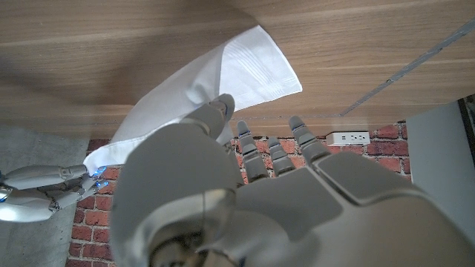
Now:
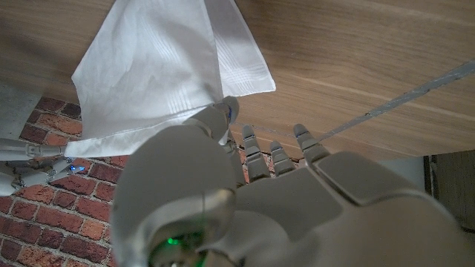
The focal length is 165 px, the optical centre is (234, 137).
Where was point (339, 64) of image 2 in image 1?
[357, 50]
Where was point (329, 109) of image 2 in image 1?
[351, 85]
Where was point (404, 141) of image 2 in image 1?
[429, 93]
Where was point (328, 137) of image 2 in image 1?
[354, 108]
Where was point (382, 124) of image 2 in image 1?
[404, 85]
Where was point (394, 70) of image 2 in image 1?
[406, 42]
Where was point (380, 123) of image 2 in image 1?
[402, 84]
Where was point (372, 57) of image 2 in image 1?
[385, 38]
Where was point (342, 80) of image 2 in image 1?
[361, 61]
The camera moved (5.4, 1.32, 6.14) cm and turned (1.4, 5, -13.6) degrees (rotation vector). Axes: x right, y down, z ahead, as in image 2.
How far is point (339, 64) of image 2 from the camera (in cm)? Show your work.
Match in image 1: (357, 50)
Lens distortion: small, but non-square pixels can throw off triangulation
Depth by eye ≈ 20.1 cm
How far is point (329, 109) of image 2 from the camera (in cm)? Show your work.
Match in image 1: (351, 85)
Lens distortion: small
Corrected for the turn = (351, 85) rotated by (-1.4, -5, 13.6) degrees = (338, 118)
Shift in x = 338 - 329 = 9 px, too small to triangulate
Depth by eye ≈ 29.9 cm
